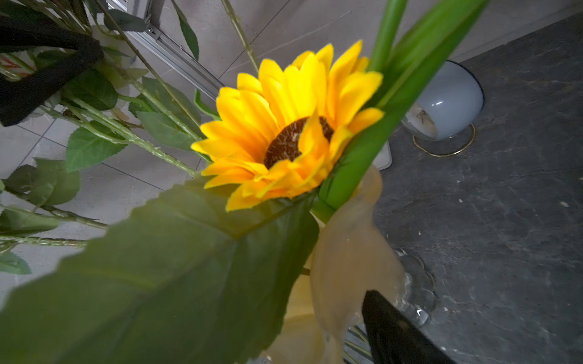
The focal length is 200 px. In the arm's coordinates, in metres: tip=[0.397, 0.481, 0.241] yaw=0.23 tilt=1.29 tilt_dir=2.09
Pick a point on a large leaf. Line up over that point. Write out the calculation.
Large leaf: pixel (55, 185)
Where the gripper would land: (282, 298)
Offset right in the picture ≈ -0.137 m
Offset up in the picture ≈ 0.076 m
Picture right, in the arm's axes = (cos(yaw), sin(yaw)) = (cos(0.23), sin(0.23)) = (0.974, 0.228)
Picture up, in the arm's axes = (-sin(yaw), cos(yaw)) = (-0.228, 0.974)
Move = offset right × picture right + offset up × picture up = -0.137 × (0.974, 0.228) + 0.076 × (-0.228, 0.974) = (-0.151, 0.043) m
Goal = tip + move = (0.397, 0.481) + (-0.151, 0.043) = (0.246, 0.524) m
Length of the move = √((-0.151)² + 0.043²) = 0.157 m
Lined up to begin with (within 0.02 m)? 0.157 ≥ 0.02, so no
